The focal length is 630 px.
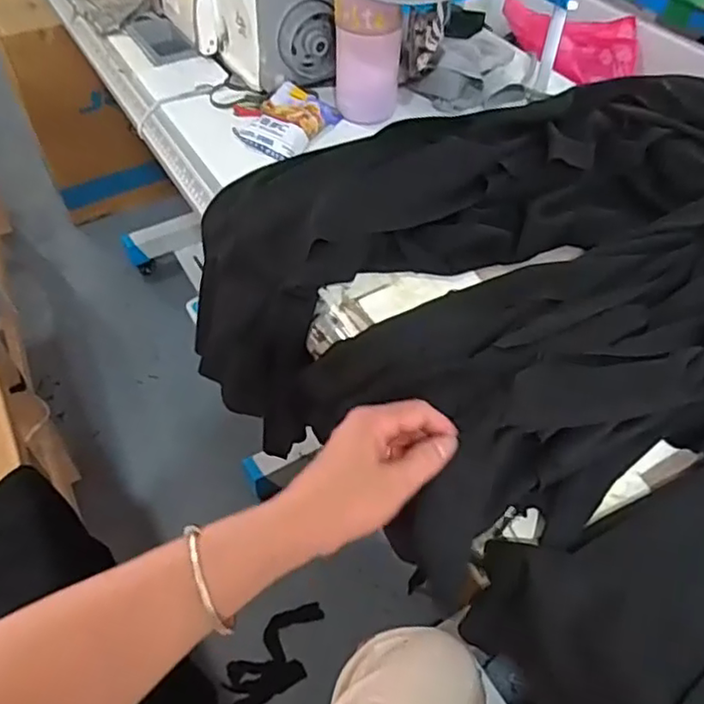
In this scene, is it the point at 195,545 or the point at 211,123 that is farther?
the point at 211,123

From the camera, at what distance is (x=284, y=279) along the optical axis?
57.0cm

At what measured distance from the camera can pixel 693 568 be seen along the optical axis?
1.337 feet

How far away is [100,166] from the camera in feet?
5.628

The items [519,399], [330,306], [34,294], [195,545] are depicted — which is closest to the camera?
[195,545]

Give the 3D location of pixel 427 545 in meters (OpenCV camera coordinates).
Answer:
(0.049, 0.127, 0.412)

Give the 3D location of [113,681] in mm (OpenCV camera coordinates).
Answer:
(-125, 173, 331)

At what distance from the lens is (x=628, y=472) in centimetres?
47.2

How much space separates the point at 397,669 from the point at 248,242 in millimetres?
407

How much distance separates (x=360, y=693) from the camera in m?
0.578

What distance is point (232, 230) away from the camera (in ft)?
1.968

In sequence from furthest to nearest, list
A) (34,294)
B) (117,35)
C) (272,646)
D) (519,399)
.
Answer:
(34,294), (272,646), (117,35), (519,399)

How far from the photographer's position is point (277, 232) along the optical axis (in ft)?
1.866

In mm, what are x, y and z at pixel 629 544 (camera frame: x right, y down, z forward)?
(183, 127, 416)

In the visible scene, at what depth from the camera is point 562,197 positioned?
62.1 centimetres

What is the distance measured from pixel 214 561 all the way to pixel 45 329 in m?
1.438

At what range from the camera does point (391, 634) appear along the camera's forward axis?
2.110 ft

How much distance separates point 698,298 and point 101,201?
1642mm

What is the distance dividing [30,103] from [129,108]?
911 mm

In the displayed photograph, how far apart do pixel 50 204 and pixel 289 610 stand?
1.338 meters

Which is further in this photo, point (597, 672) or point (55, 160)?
point (55, 160)

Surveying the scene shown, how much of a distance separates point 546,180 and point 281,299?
0.290m

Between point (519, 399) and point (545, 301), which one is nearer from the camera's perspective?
point (519, 399)
